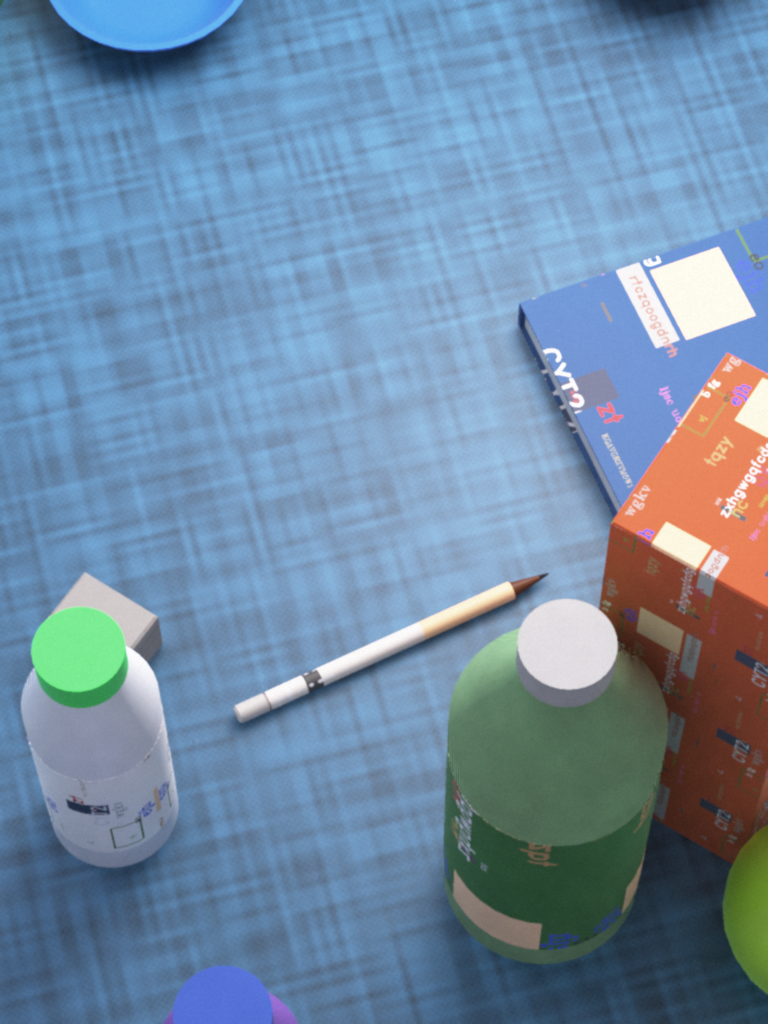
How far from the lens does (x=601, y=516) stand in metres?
1.106

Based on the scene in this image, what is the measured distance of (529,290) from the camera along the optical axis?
1.153m

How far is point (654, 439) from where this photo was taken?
110.2 cm

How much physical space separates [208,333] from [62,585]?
12.2cm

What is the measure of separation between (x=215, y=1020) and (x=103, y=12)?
19.69 inches

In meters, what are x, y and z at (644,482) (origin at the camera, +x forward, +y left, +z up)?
(0.889, -0.080, 0.009)

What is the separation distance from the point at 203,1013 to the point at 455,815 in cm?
12.3

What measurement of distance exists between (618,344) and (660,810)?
0.626 ft

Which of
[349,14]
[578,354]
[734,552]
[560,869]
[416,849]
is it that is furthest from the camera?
[349,14]

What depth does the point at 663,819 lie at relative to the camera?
1.043 metres

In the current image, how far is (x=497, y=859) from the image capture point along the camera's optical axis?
0.947m

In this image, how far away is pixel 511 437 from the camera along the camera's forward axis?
3.681 feet

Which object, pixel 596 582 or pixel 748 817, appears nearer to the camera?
pixel 748 817

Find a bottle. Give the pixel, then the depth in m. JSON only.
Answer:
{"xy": [99, 740], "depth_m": 0.951}

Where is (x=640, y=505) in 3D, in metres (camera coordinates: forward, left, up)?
(0.885, -0.078, 0.002)

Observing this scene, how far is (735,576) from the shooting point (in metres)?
0.874

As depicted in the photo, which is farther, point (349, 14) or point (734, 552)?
point (349, 14)

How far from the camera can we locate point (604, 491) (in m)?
1.109
